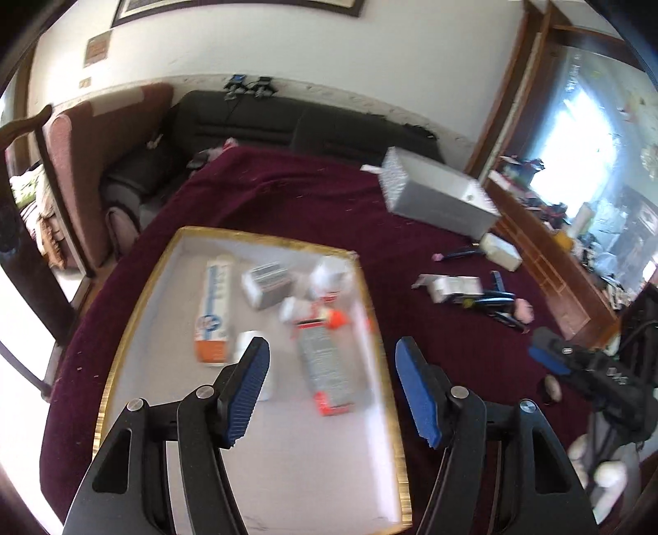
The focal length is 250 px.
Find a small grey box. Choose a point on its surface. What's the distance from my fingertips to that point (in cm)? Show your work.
Where the fingertips would meet: pixel (329, 345), depth ≈ 13.1 cm
Small grey box: pixel (265, 284), depth ≈ 25.0 cm
Forward = object depth − fingertip depth = 25.0 − 13.1 = 11.9 cm
Right of the fingertips ≈ -6.4 cm
Down from the fingertips ≈ -2.9 cm
Straight-line distance = √(forward² + right² + down²) = √(11.9² + (-6.4)² + (-2.9)²) = 13.8 cm
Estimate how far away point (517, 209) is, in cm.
104.7
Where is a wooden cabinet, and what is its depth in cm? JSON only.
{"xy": [547, 264], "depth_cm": 85.2}
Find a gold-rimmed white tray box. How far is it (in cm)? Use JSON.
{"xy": [383, 371], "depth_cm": 21.4}
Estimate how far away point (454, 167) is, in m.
1.723
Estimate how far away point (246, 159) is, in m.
0.563
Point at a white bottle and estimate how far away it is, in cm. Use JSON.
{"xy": [329, 276], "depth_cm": 26.1}
